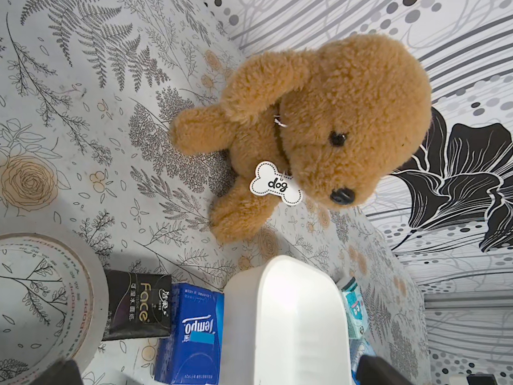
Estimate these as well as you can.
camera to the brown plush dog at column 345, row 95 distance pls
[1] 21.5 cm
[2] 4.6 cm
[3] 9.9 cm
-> 1
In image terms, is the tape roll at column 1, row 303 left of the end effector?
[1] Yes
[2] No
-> 1
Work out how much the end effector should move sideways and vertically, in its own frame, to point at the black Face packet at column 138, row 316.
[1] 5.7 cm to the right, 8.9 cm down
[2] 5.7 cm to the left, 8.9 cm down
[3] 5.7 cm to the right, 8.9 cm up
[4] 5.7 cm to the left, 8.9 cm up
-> 2
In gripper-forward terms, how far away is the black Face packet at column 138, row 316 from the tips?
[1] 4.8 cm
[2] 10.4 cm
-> 2
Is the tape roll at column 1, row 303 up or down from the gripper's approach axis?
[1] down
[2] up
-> 1
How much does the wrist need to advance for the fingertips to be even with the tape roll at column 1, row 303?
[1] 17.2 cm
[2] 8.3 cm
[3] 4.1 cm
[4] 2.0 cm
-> 2
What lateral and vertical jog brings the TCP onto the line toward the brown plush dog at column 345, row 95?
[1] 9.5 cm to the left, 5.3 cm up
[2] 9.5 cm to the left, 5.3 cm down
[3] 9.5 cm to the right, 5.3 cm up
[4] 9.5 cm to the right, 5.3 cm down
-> 3
